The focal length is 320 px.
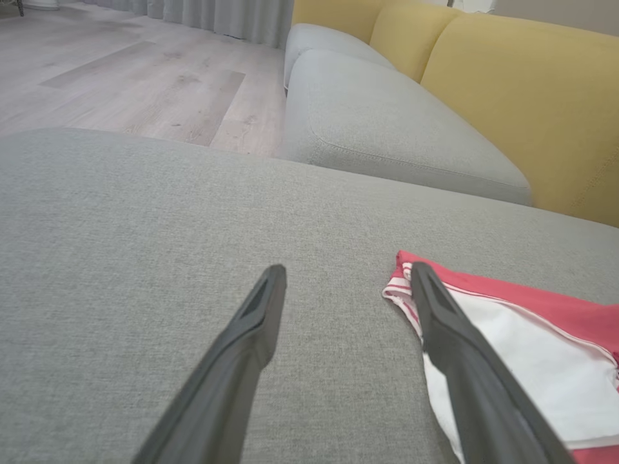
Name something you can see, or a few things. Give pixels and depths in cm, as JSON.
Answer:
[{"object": "yellow backrest", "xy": [579, 109], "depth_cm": 64.2}]

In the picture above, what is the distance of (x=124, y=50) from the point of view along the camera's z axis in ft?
6.704

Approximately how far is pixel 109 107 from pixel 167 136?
32.9 cm

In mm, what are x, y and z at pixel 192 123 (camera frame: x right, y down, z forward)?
(-479, -448, 1375)

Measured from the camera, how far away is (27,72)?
4.806ft

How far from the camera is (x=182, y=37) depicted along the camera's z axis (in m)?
2.729

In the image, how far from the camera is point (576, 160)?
634mm

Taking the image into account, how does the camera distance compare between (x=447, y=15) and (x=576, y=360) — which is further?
(x=447, y=15)

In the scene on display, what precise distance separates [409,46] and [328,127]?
1.419 meters

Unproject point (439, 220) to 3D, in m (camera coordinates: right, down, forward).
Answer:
(0.147, -0.014, 0.343)

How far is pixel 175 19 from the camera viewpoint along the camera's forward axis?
3170mm

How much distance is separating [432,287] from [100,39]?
275.9 cm

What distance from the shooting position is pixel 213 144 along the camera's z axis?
1.256 metres

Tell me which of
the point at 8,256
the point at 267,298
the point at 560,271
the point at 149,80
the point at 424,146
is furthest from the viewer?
the point at 149,80

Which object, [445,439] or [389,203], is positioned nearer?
[445,439]

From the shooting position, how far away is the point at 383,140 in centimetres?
63.0

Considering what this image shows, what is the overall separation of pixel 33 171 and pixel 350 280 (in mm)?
294

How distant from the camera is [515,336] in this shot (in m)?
0.199
